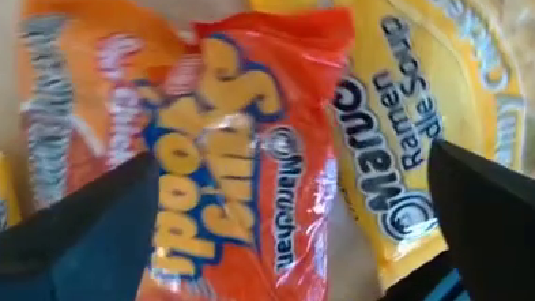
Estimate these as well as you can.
Q1. In the image, does the gripper appear to the left of the crinkly orange-red packet at pixel (238, 132)?
A1. no

Q2. Should the gripper move down or up in the image if it needs to back off from the yellow Maruchan noodle packet at pixel (489, 63)?
A2. down

Q3. Pretend the robot grabs the yellow Maruchan noodle packet at pixel (489, 63) and brings it to the crinkly orange-red packet at pixel (238, 132). Does the gripper carry it left or right in the frame?
A3. left

Q4. is the yellow Maruchan noodle packet at pixel (489, 63) down or up from the crinkly orange-red packet at pixel (238, 132) in the photo? one word answer
A4. up

